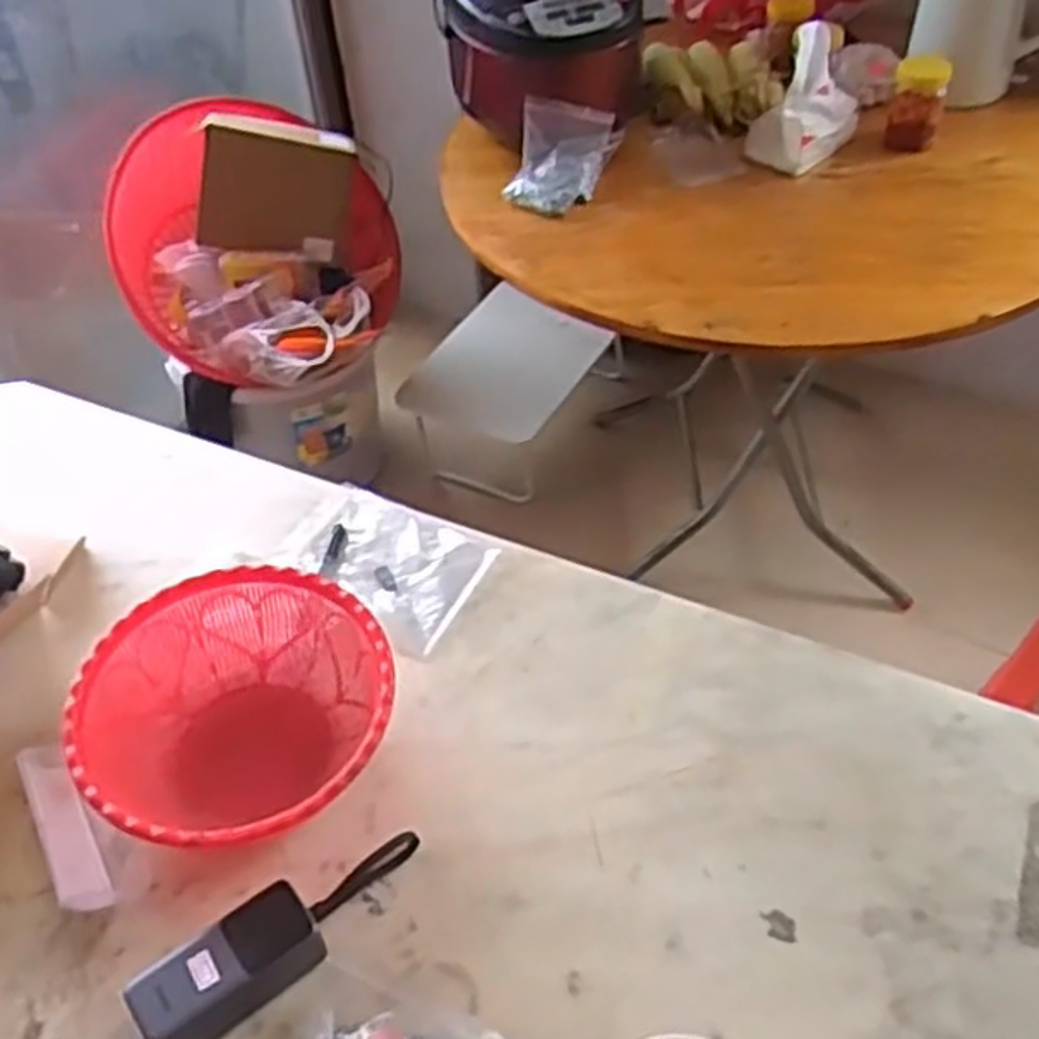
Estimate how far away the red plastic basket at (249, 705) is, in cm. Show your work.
Opposite edges: (65, 705), (393, 705)
Real span ≈ 27.8 cm
Apparent span = 393 - 65 = 328 px
Focal length ≈ 1060 px
Depth = focal length × real span / apparent span = 1060 × 27.8 / 328 = 89.8 cm
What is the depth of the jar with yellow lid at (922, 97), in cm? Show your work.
Opposite edges: (928, 54), (909, 152)
Real span ≈ 14.1 cm
Apparent span = √((928 - 909)² + (152 - 54)²) = 100 px
Depth = focal length × real span / apparent span = 1060 × 14.1 / 100 = 149.5 cm
